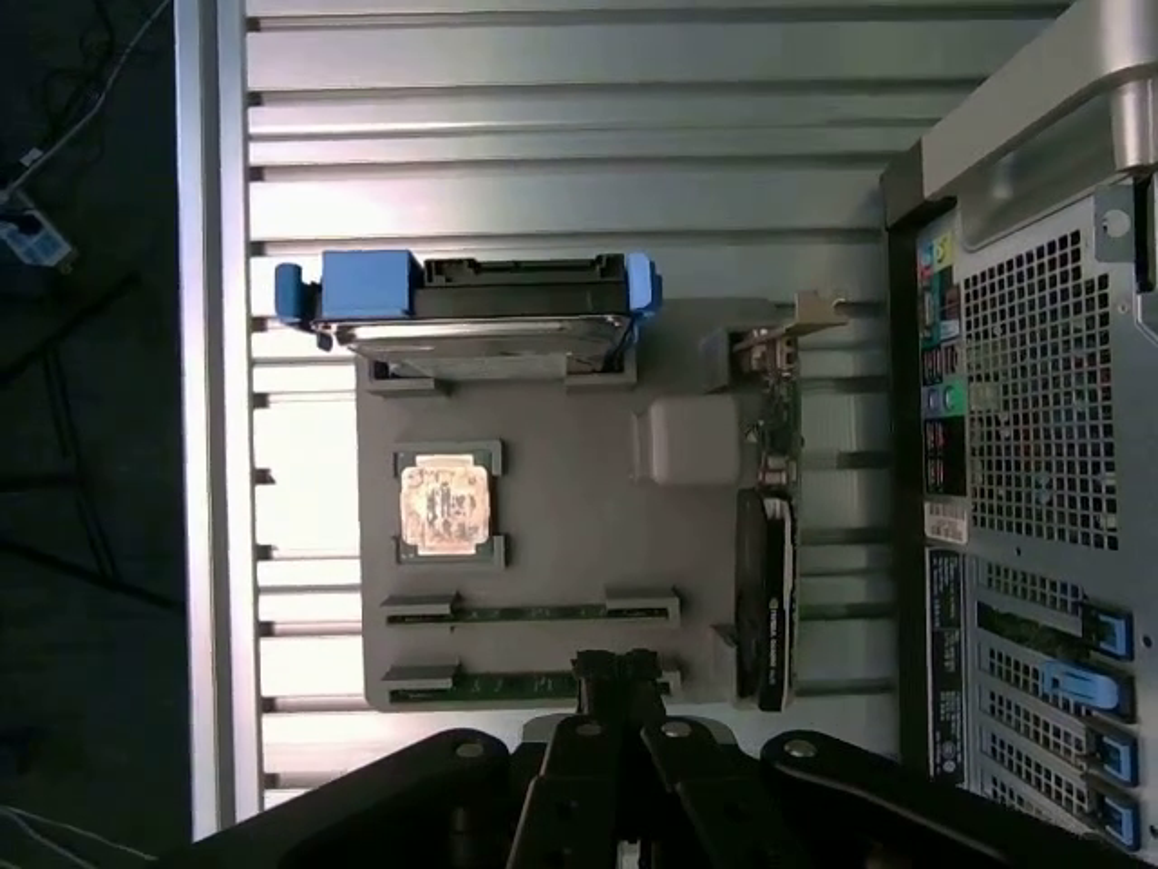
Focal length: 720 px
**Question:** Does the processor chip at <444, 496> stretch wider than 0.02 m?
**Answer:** Yes.

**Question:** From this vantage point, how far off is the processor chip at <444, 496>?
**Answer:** Approximately 0.349 m.

